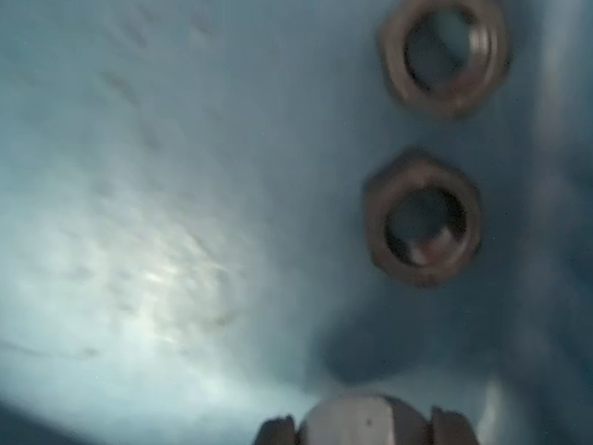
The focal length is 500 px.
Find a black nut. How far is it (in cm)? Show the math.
Position in the image: (421, 200)
Opposite edges: (364, 218), (481, 218)
Apparent size = 481 - 364 = 117 px
Actual size: about 2.2 cm
Distance = focal length * actual size / apparent size = 500 * 2.2 / 117 = 9.4 cm
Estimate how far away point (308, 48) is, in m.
0.096
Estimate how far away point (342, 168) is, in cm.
10.1
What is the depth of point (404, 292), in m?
0.107
